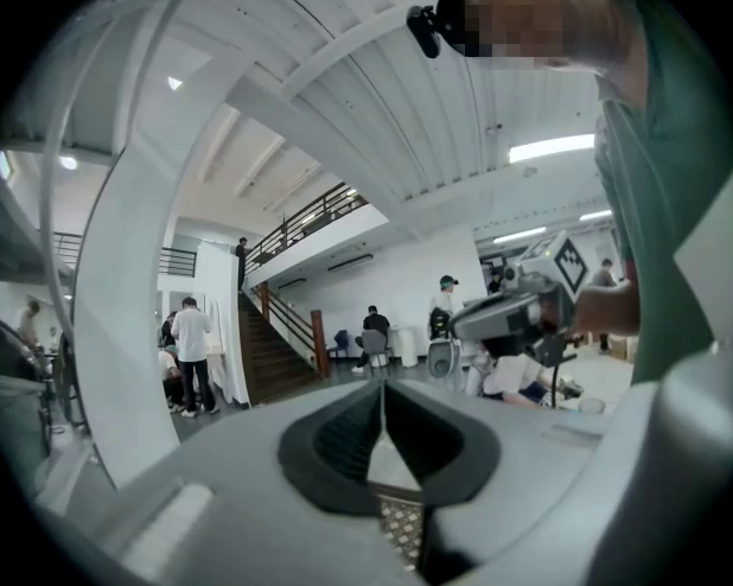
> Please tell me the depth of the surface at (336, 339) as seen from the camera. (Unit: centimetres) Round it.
The estimated depth of the surface at (336, 339) from the camera is 446 cm.
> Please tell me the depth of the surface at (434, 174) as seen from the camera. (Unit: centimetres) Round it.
The estimated depth of the surface at (434, 174) from the camera is 202 cm.
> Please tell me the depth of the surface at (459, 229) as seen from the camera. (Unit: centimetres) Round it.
The estimated depth of the surface at (459, 229) from the camera is 340 cm.
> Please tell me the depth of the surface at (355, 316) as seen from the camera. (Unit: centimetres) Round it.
The estimated depth of the surface at (355, 316) from the camera is 433 cm.
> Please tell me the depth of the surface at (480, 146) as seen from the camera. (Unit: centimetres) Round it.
The estimated depth of the surface at (480, 146) from the camera is 148 cm.
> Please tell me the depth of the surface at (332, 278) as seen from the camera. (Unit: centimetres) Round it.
The estimated depth of the surface at (332, 278) from the camera is 472 cm.
